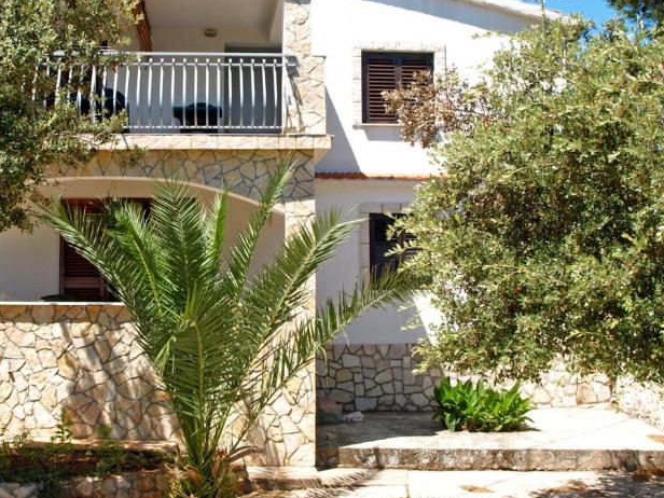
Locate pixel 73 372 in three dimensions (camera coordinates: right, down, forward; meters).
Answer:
(-3.42, 1.63, 11.10)

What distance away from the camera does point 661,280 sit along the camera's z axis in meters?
5.39

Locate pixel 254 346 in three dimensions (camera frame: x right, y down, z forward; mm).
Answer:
(-784, 984, 8598)

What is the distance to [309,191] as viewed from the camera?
36.8ft

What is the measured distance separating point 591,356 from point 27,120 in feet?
16.6

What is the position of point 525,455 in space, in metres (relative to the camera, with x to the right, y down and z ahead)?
(2.45, 2.62, 11.11)

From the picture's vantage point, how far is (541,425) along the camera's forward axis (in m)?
12.9

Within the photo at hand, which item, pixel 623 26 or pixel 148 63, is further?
pixel 148 63

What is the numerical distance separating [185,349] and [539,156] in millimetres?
3603

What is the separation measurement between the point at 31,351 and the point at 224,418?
12.9 feet

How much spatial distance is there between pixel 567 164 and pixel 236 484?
4.93m

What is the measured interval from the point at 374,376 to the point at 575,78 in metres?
8.80

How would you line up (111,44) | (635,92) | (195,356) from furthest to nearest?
(111,44), (195,356), (635,92)

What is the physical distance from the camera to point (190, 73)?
14.7 meters

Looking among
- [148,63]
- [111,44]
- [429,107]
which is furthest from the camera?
[429,107]

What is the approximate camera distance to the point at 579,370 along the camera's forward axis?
19.7 ft

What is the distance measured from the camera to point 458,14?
50.0ft

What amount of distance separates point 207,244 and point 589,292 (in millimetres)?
4407

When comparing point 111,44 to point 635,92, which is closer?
point 635,92

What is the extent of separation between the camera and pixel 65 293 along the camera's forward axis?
13651 millimetres

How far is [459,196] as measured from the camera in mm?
6804

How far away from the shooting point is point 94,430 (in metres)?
11.0

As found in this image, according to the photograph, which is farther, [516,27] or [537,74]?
[516,27]
